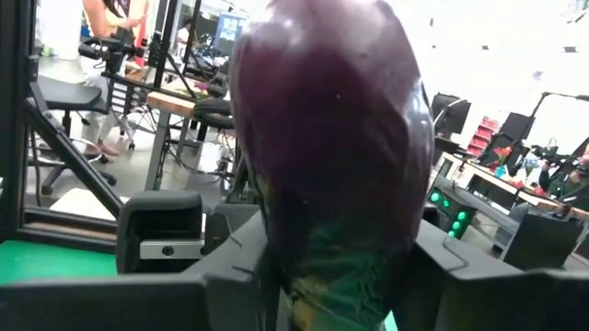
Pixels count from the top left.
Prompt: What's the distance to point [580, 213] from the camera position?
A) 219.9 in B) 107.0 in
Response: B

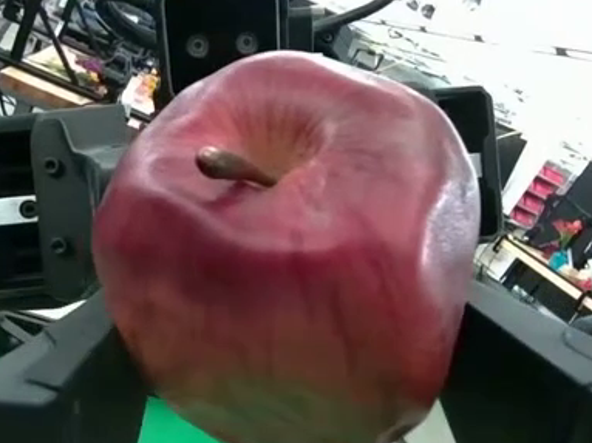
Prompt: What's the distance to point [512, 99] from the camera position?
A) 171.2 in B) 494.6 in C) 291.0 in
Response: A

